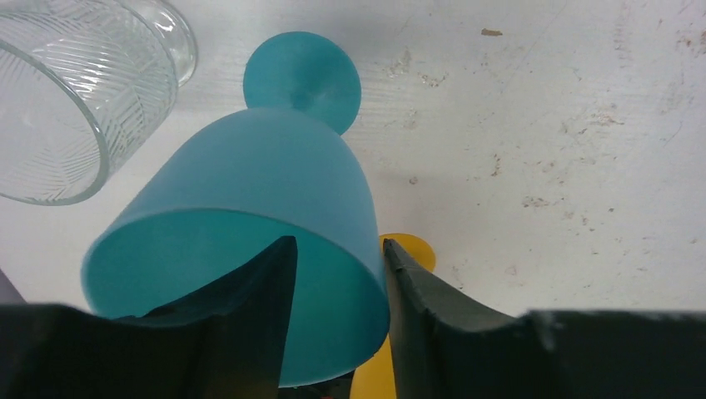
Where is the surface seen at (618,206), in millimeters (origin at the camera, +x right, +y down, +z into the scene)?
(216, 2, 288)

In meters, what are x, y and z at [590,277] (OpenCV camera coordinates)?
(0.228, 0.070, 0.339)

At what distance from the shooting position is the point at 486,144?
0.834ft

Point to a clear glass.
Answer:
(74, 100)

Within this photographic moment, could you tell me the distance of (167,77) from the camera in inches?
6.67

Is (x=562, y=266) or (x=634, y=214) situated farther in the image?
(x=562, y=266)

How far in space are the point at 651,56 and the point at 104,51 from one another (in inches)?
11.44

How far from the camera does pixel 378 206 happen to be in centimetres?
28.9

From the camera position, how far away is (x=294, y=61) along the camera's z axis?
0.217 m

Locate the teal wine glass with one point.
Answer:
(274, 183)

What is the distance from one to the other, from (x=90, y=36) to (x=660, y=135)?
0.336 metres

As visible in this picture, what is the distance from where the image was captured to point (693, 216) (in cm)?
29.3

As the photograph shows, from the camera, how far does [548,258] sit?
1.065ft

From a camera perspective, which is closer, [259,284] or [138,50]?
[259,284]

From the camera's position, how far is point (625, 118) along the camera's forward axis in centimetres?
24.2

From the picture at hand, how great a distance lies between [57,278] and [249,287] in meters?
0.364

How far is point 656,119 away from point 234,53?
0.922ft

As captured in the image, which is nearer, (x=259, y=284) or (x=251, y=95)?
(x=259, y=284)

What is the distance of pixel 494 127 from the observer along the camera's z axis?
0.809 ft
